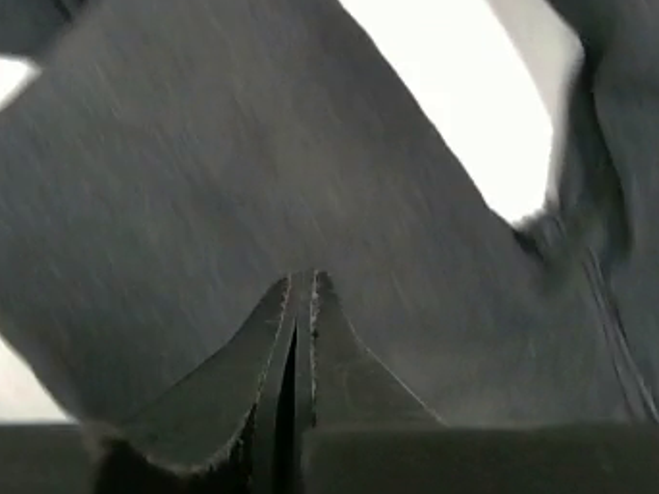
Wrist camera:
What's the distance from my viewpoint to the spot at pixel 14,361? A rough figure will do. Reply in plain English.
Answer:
The estimated depth of the spot at pixel 14,361 from the camera is 0.29 m.
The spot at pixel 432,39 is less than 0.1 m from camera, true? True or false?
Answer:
False
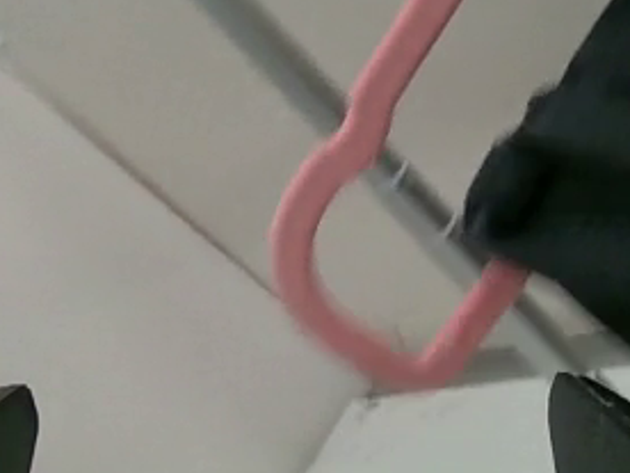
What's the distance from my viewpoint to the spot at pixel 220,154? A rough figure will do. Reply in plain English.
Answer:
The estimated depth of the spot at pixel 220,154 from the camera is 0.87 m.
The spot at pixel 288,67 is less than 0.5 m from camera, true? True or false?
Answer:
True
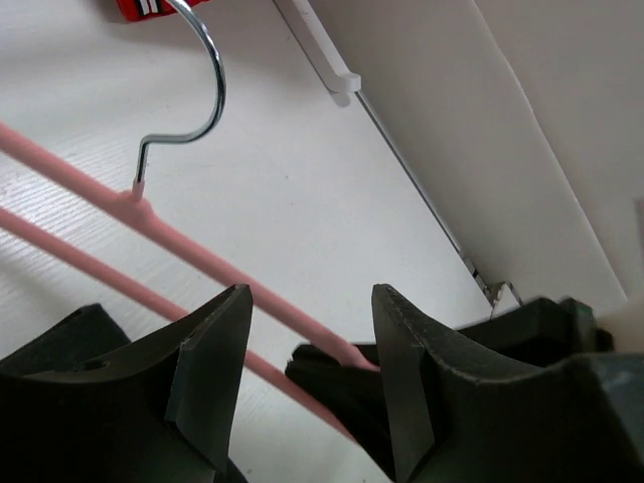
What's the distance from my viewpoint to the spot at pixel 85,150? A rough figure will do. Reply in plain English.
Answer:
The estimated depth of the spot at pixel 85,150 from the camera is 0.25 m.
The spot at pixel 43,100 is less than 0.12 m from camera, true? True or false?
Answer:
False
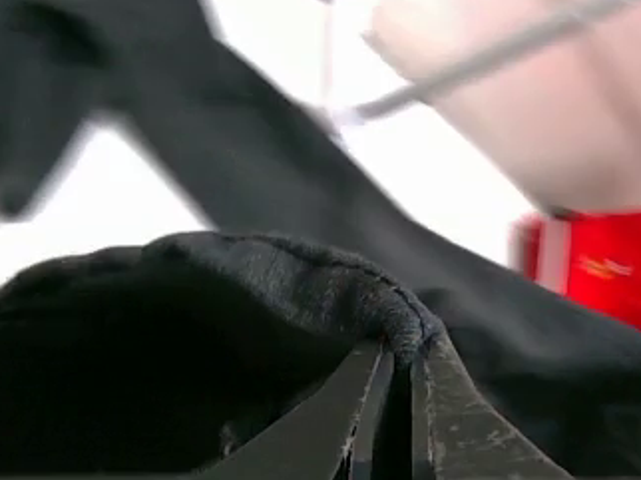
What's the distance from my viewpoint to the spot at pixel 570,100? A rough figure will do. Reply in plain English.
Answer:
The estimated depth of the spot at pixel 570,100 from the camera is 0.97 m.
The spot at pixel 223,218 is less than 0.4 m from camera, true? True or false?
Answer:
False
